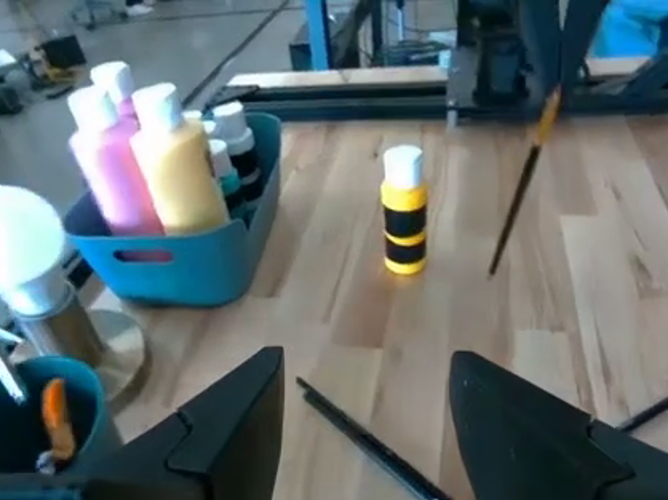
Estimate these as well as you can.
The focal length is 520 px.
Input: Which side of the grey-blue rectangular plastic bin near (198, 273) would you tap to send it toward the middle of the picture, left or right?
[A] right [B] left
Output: B
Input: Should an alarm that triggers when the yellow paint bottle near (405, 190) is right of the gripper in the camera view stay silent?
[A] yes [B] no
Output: B
